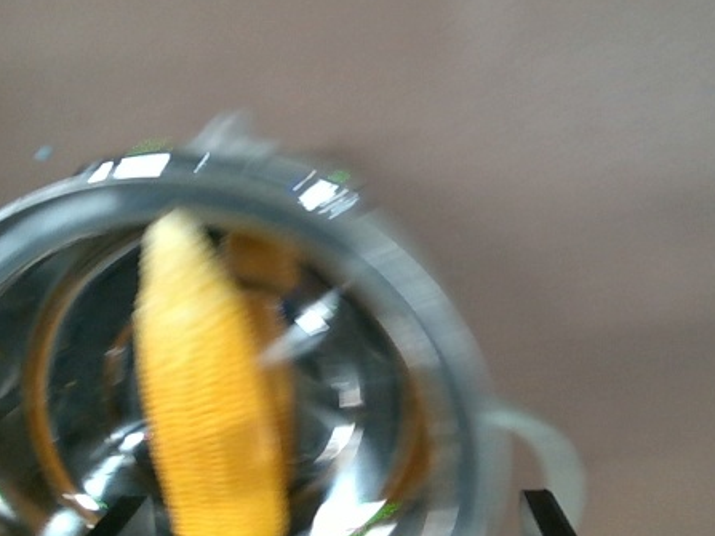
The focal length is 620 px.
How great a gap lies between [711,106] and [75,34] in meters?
0.343

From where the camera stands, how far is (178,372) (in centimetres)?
22.8

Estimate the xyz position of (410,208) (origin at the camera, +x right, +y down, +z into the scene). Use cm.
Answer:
(2.9, -3.2, 33.9)

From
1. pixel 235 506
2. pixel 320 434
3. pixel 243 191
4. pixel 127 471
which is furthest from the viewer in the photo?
pixel 127 471

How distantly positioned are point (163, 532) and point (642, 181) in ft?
0.998

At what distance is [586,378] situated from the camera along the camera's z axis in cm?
34.9

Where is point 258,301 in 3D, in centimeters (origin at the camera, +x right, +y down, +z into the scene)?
(-4.0, 1.4, 25.5)

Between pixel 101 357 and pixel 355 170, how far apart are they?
161mm

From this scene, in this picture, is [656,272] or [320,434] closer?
[320,434]

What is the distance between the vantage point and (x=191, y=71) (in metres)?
0.334

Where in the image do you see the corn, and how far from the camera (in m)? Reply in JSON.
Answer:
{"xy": [210, 408], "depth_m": 0.231}

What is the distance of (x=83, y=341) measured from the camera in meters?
0.302

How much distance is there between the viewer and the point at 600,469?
355 millimetres

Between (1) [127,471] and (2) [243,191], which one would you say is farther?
(1) [127,471]

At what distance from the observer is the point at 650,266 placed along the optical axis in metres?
0.339

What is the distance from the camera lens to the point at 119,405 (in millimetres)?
315

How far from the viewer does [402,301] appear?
0.228 metres

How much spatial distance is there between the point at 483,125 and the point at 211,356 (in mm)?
193
